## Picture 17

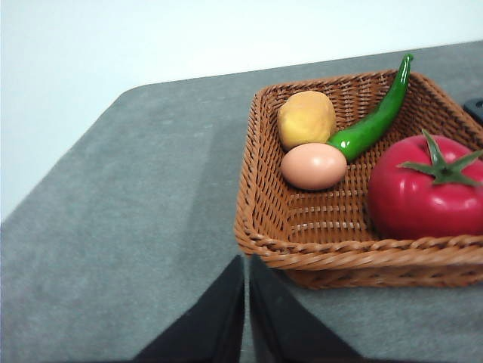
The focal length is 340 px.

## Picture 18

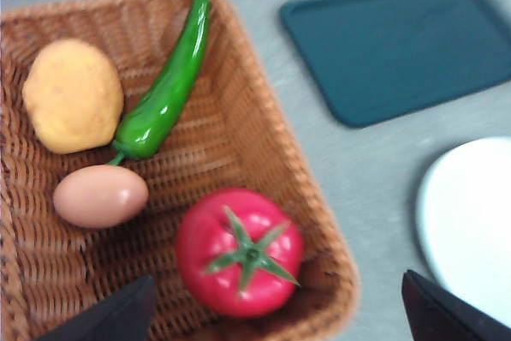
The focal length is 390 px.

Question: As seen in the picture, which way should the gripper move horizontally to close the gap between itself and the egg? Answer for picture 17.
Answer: Right.

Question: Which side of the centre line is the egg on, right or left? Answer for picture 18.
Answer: Left.

